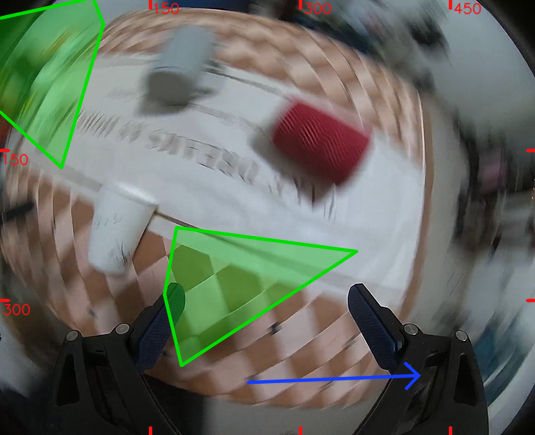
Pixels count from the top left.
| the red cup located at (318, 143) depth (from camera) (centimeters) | 19.0 |
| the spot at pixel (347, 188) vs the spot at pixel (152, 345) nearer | spot at pixel (152, 345) |
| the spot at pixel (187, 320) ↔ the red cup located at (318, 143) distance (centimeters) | 23.4 |
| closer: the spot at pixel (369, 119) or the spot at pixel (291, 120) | spot at pixel (291, 120) |
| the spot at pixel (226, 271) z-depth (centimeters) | 21.4 |
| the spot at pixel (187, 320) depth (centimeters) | 20.1 |
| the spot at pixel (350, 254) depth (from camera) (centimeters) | 24.1 |
